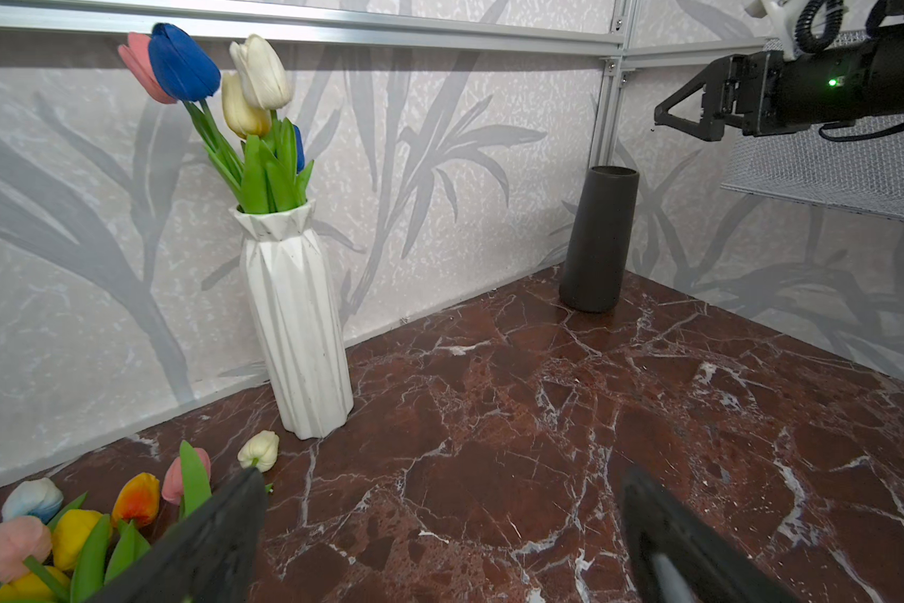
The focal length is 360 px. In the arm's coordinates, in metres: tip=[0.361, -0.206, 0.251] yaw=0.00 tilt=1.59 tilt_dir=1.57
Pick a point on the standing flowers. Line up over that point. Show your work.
Standing flowers: pixel (242, 92)
Where the gripper would land: below the picture
Error right in the picture: about -0.143 m
Error up in the picture: about 0.240 m
Picture right, in the arm's axes = (cos(yaw), sin(yaw)) = (cos(0.00), sin(0.00)) = (1.000, 0.000)
Picture up, in the arm's axes = (-sin(yaw), cos(yaw)) = (0.000, 1.000)
Move = error right * picture right + error up * picture up = -0.143 * (1.000, 0.000) + 0.240 * (0.000, 1.000) = (-0.143, 0.240) m
Target = tip + move = (0.361, -0.206) + (-0.143, 0.240) = (0.218, 0.034) m
Distance to move = sqrt((-0.143)^2 + 0.240^2) = 0.279 m
Lined up before moving (within 0.02 m)? 0.279 >= 0.02, so no
